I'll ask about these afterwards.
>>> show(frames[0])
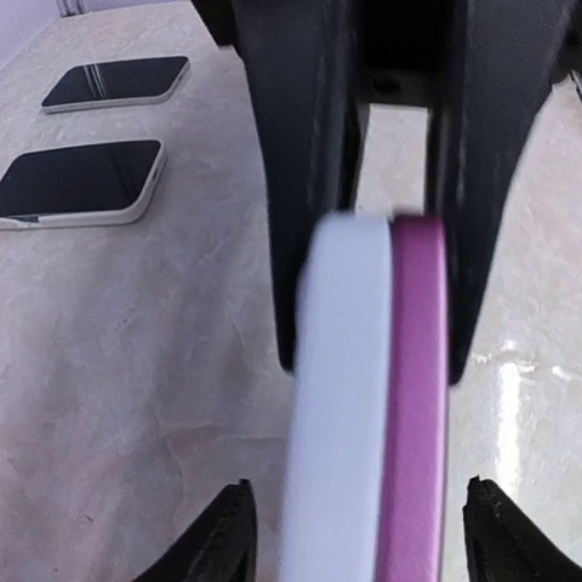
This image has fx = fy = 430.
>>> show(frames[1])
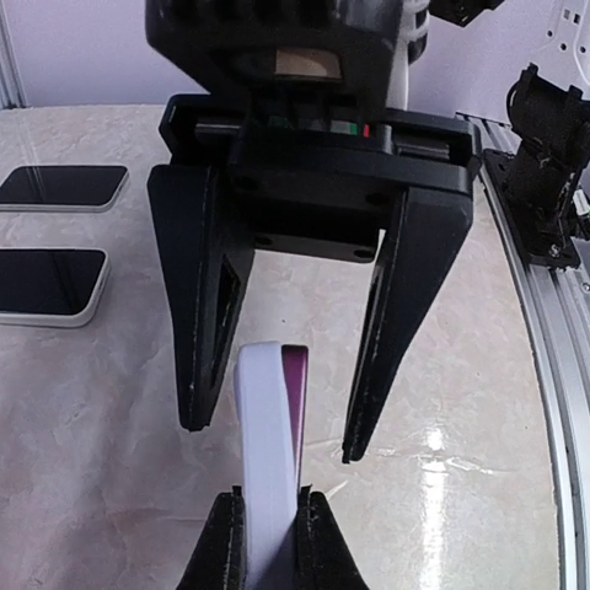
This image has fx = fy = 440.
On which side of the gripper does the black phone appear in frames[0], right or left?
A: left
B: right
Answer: A
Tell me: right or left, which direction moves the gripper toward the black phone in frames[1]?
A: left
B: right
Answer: A
